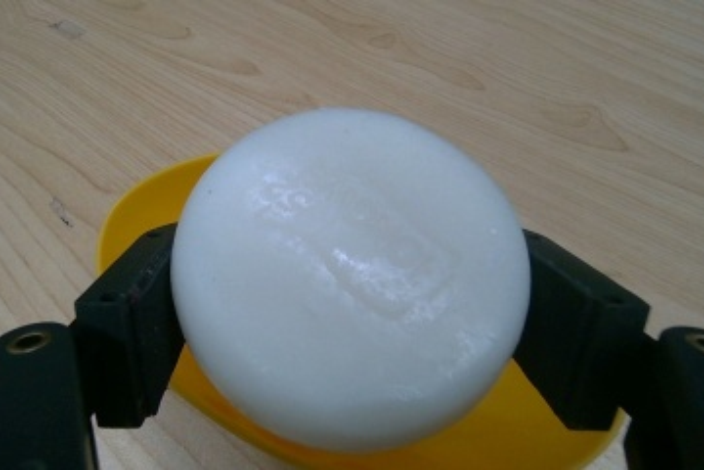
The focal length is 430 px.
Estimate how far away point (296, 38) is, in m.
0.228
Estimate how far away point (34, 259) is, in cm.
17.1
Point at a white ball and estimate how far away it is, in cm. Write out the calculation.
Position in the image: (351, 277)
Opposite edges: (199, 181), (495, 378)
Size in pixels = √((495 − 199)² + (378 − 181)²) = 356 px
Actual size ≈ 6.1 cm
Distance from the camera = focal length × actual size ÷ size in pixels = 430 × 6.1 ÷ 356 = 7.4 cm
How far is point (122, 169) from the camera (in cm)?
19.0
